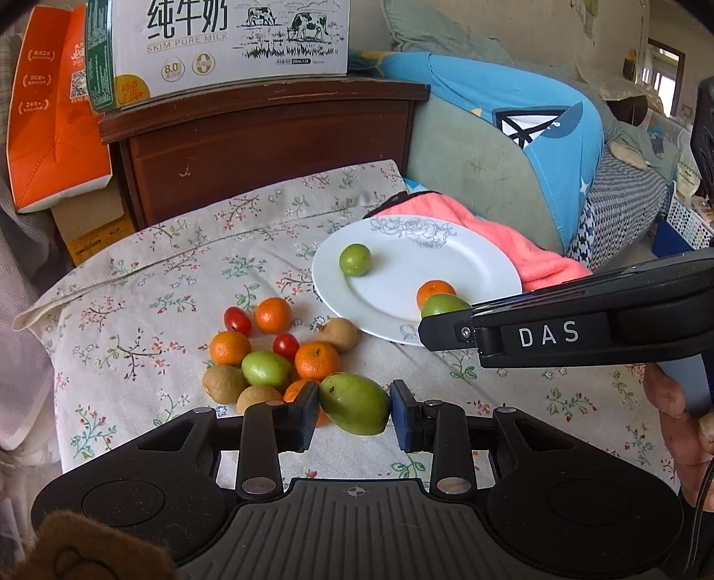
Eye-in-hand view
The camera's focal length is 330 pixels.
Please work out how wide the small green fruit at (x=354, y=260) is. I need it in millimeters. 30mm
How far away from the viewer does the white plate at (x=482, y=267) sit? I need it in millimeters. 328mm
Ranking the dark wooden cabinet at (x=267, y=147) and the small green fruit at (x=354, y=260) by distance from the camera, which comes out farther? The dark wooden cabinet
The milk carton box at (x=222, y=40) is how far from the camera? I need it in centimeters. 29.6cm
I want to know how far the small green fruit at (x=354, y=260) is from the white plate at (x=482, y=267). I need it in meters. 0.136m
